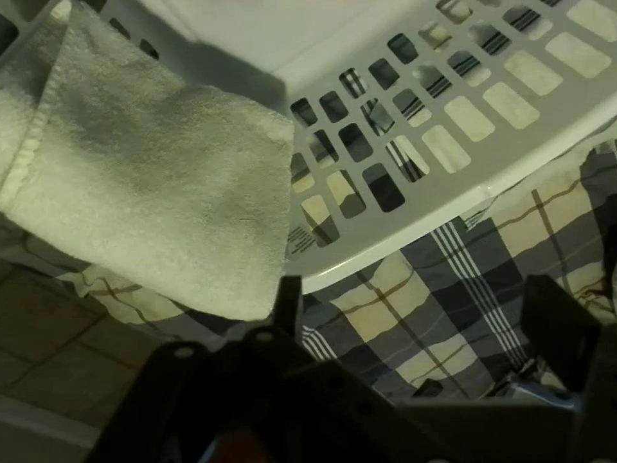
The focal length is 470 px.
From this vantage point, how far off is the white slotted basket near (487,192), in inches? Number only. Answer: 15.2
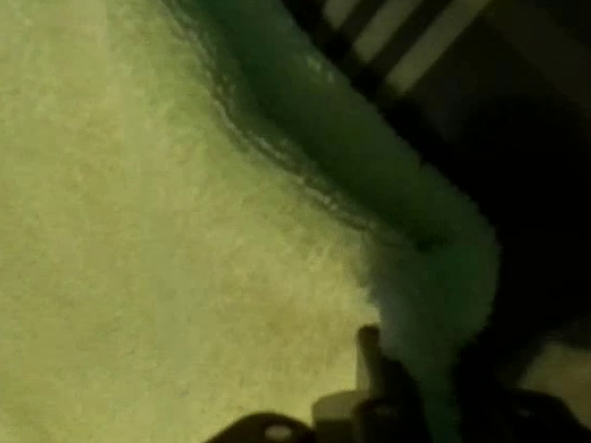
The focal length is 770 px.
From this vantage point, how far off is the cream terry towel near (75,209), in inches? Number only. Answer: 8.7
